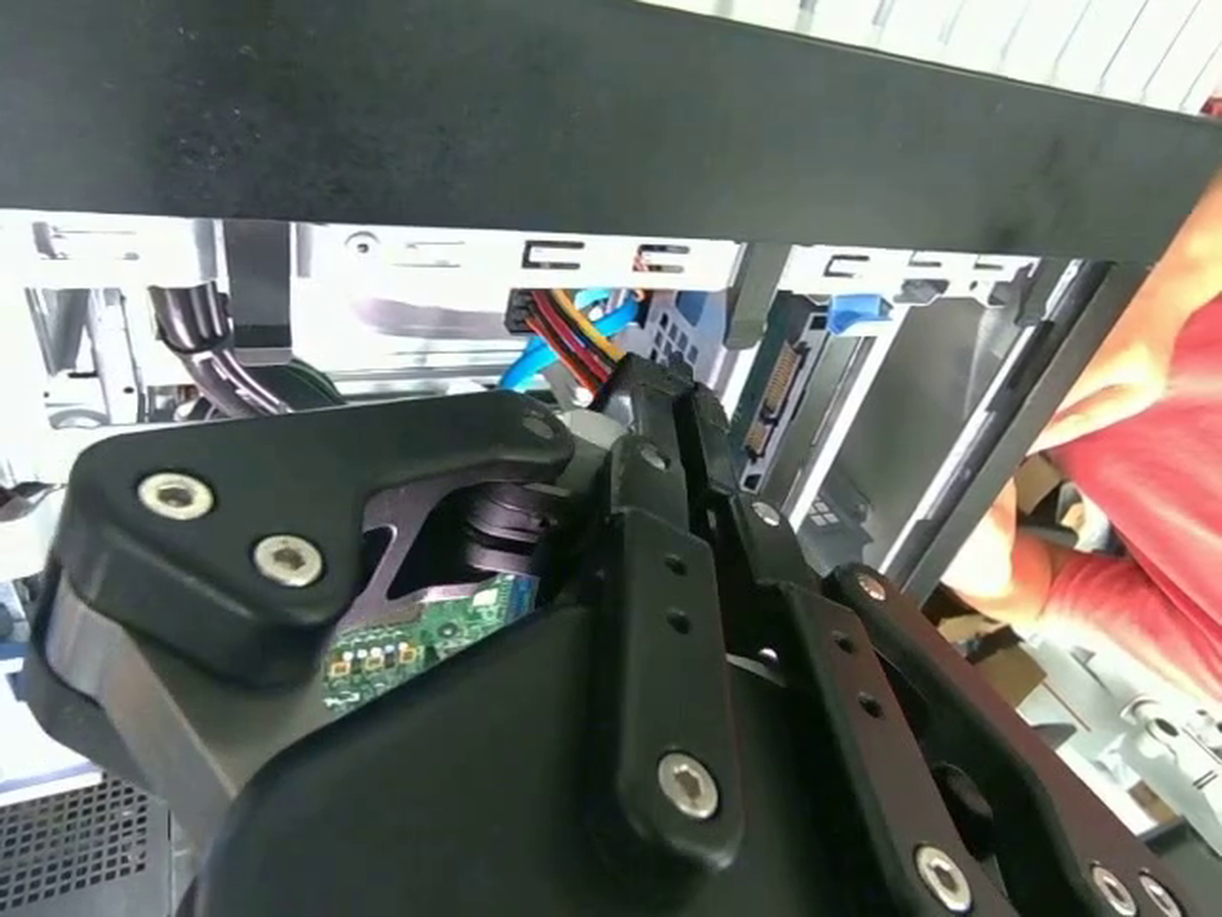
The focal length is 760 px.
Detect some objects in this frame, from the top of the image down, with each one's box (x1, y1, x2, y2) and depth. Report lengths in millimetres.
1. black cable bundle: [149, 285, 288, 416], 143 mm
2. blue cable: [827, 294, 890, 334], 193 mm
3. blue cable: [498, 296, 640, 390], 278 mm

